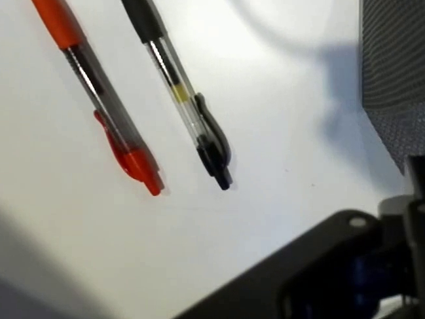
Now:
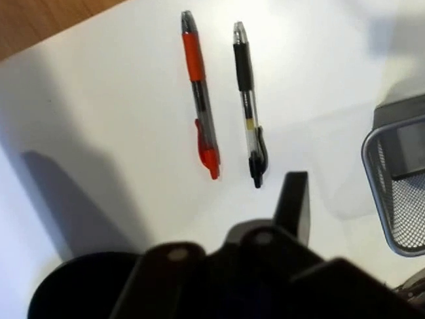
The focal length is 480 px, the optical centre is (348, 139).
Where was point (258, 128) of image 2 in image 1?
[195, 98]
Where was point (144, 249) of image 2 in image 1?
out of view
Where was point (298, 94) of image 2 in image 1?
[240, 24]
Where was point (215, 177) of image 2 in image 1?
[156, 191]
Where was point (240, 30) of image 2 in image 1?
out of view
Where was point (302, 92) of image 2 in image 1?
[245, 18]
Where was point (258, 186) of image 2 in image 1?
[226, 187]
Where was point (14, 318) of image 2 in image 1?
out of view
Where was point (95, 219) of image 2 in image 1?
[9, 301]
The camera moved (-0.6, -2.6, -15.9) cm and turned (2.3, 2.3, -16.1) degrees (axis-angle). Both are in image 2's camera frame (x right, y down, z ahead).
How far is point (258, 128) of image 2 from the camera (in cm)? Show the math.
Same point in image 1: (195, 98)
Lens distortion: small
With the camera's turn undone = (195, 98) rotated by (-2.3, -2.3, 16.1) degrees = (189, 73)
Disparity in x = 189 - 258 = -69 px
Pixels from centre = 189 - 348 = -159 px
Depth = (focal length * move right - pixels from centre * move ahead) / disparity = (480 * (-0.6) - (-159) * (-15.9)) / (-69) = (-288 - 2528.1) / (-69) = -2816.1 / (-69) = 40.8 cm
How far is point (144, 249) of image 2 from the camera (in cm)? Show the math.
Same point in image 1: out of view, so can't triangulate
Estimated depth ~ 45.0 cm
